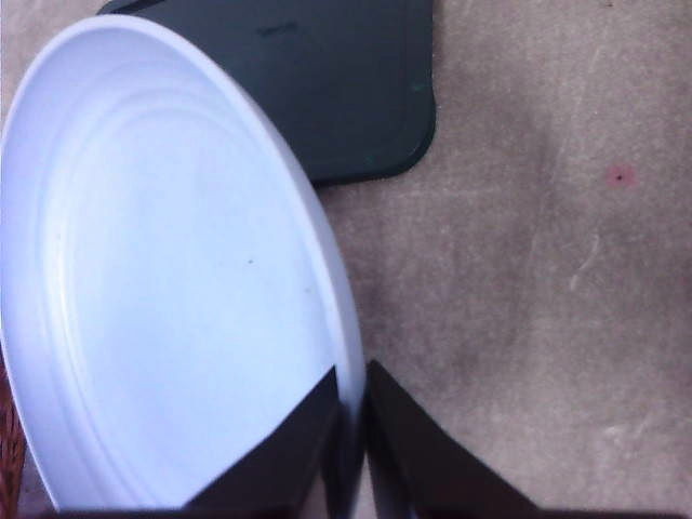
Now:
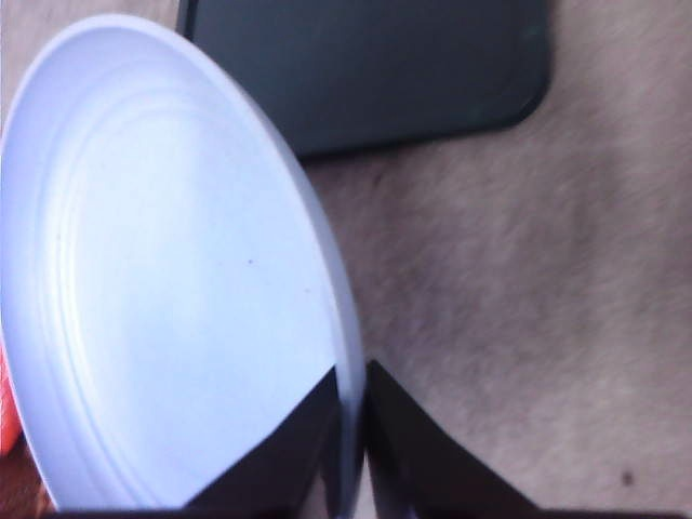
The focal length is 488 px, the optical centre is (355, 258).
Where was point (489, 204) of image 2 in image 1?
[383, 245]
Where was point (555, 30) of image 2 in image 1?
[436, 88]
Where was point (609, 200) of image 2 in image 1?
[484, 241]
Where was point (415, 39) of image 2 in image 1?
[314, 89]
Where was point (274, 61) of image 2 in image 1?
hidden
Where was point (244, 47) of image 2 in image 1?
hidden
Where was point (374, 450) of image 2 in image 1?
on the gripper
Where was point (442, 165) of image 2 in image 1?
[341, 208]
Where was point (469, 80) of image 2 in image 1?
[363, 130]
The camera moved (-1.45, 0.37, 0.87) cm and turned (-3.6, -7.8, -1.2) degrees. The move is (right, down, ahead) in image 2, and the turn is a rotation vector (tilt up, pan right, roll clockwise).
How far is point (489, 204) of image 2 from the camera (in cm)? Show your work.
Same point in image 1: (383, 245)
Lens distortion: small
Without the rotation = (383, 245) rotated by (3.6, 7.8, 1.2) degrees = (451, 215)
Shift in x = 451 − 489 = -38 px
Pixels from centre = 451 − 355 = 96 px
Depth = (focal length × move right − pixels from centre × move ahead) / shift = (488 × (-1.45) − 96 × 0.87) / (-38) = (-707.6 − 83.52) / (-38) = -791.12 / (-38) = 20.8 cm
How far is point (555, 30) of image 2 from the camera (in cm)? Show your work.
Same point in image 1: (436, 88)
Lens distortion: small
Without the rotation = (436, 88) rotated by (3.6, 7.8, 1.2) degrees = (513, 49)
Shift in x = 513 − 555 = -42 px
Pixels from centre = 513 − 355 = 158 px
Depth = (focal length × move right − pixels from centre × move ahead) / shift = (488 × (-1.45) − 158 × 0.87) / (-42) = (-707.6 − 137.46) / (-42) = -845.06 / (-42) = 20.1 cm
